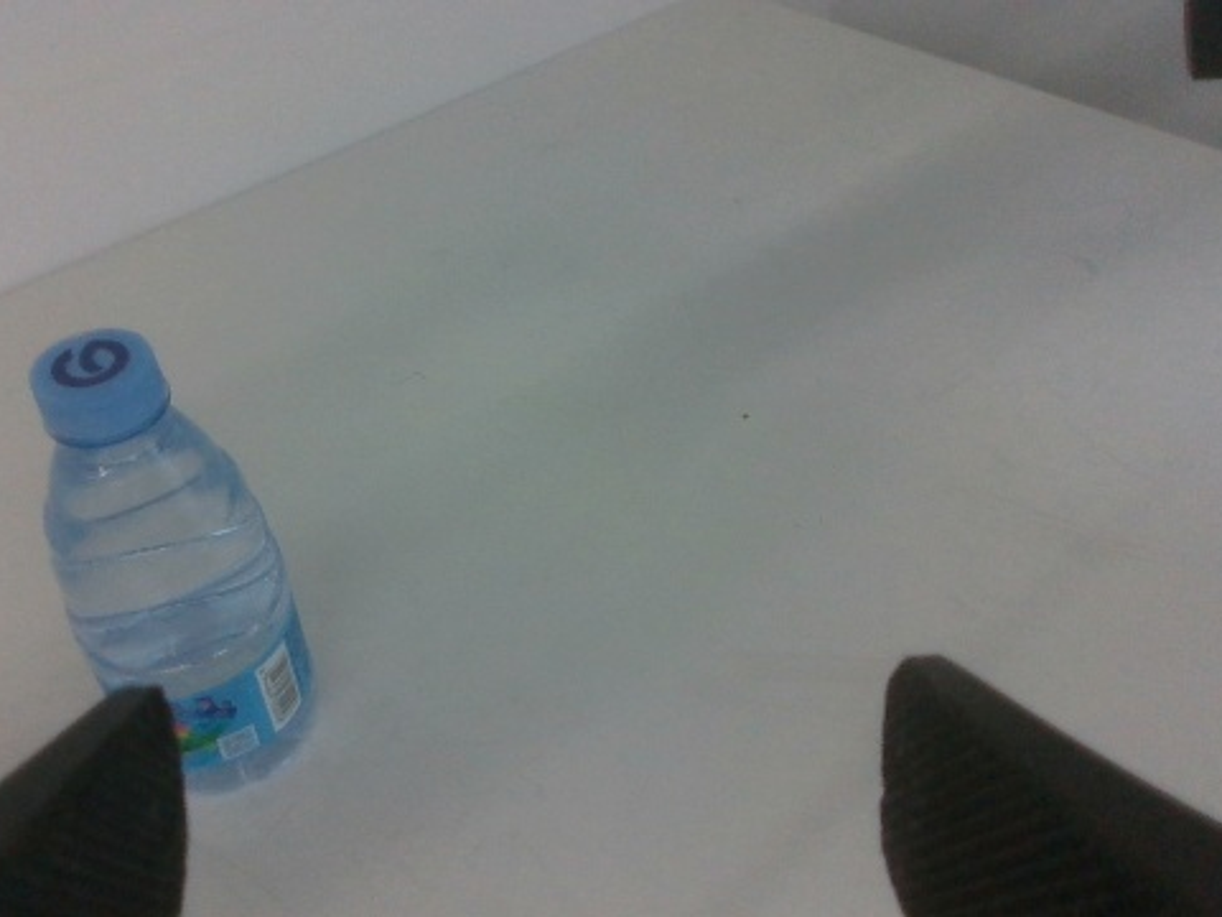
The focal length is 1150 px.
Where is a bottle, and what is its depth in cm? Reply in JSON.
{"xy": [169, 569], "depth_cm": 31.4}
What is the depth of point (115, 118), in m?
0.612
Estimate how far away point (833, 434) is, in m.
0.493
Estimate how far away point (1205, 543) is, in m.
0.431
